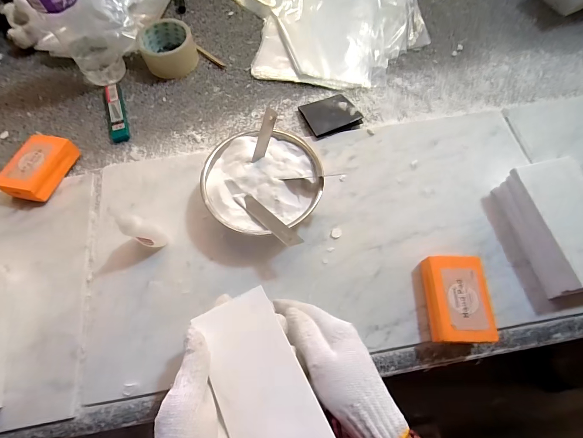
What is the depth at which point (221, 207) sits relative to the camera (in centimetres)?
35.8

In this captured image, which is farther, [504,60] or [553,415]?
[553,415]

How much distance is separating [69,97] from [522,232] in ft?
2.330

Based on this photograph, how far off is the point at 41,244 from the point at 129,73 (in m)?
0.319

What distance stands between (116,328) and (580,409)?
147.8cm

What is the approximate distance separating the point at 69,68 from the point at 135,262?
0.397 m

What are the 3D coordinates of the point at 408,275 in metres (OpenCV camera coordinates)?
(0.144, 0.070, 0.370)

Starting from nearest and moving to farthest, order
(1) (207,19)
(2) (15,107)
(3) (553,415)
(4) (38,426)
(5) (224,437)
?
(5) (224,437), (4) (38,426), (2) (15,107), (1) (207,19), (3) (553,415)

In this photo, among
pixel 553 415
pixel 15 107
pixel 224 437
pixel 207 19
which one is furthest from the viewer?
pixel 553 415

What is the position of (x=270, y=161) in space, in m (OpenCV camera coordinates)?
(-0.026, -0.074, 0.382)

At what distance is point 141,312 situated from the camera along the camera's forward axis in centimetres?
35.6

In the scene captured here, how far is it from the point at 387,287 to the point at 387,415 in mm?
149

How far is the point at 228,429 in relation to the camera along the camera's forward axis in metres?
0.245

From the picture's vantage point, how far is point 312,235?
391 millimetres

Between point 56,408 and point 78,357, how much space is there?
51 millimetres

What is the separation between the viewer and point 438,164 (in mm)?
436

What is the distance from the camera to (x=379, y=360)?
345 mm

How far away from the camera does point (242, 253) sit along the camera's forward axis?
1.256 feet

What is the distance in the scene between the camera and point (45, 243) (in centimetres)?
39.1

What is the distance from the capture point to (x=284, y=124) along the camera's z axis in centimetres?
47.4

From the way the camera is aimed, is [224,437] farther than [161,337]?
No

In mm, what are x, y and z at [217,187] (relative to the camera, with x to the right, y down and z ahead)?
(-90, -38, 366)
